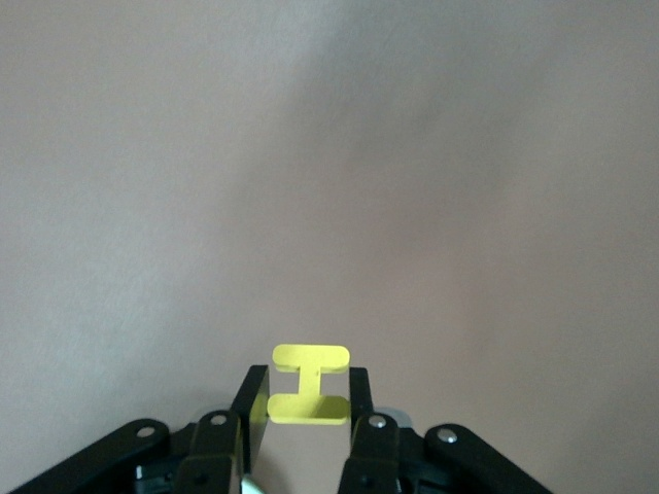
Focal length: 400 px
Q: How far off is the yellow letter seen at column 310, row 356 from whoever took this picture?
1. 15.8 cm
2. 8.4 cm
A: 1. 15.8 cm
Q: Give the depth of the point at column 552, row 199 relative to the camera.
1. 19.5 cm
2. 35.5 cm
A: 2. 35.5 cm
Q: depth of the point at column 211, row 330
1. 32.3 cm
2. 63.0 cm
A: 1. 32.3 cm
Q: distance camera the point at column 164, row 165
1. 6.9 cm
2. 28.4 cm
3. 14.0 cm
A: 2. 28.4 cm
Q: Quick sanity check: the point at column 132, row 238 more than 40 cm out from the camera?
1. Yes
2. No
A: 2. No
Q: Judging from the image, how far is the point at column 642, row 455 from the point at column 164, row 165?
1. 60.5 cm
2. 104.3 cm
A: 1. 60.5 cm
